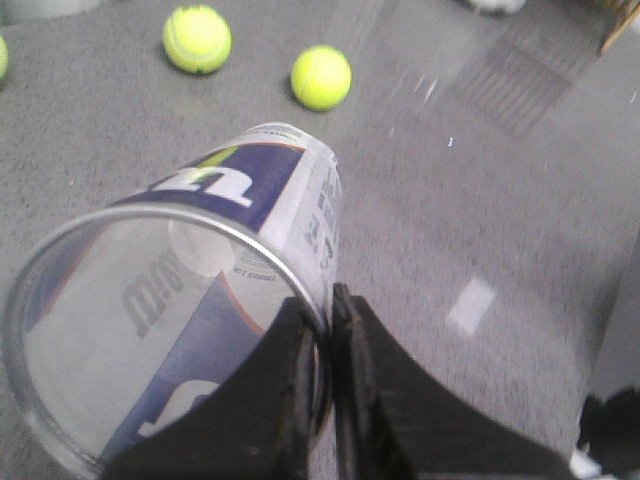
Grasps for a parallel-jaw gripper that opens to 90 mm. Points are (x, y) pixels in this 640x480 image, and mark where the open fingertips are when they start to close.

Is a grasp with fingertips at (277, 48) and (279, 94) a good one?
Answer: No

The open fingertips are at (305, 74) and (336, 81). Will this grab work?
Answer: No

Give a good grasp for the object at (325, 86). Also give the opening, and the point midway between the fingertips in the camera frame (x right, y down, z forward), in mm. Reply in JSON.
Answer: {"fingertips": [[281, 69], [358, 88]], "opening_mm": 90, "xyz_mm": [0, -152, 540]}

